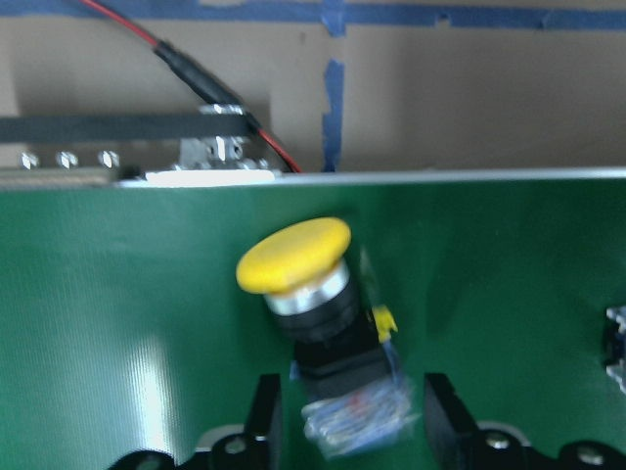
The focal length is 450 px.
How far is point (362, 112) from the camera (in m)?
0.226
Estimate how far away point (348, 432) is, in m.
0.179
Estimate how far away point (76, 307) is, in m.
0.166
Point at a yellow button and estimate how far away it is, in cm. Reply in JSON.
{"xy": [296, 255], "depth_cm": 15.3}
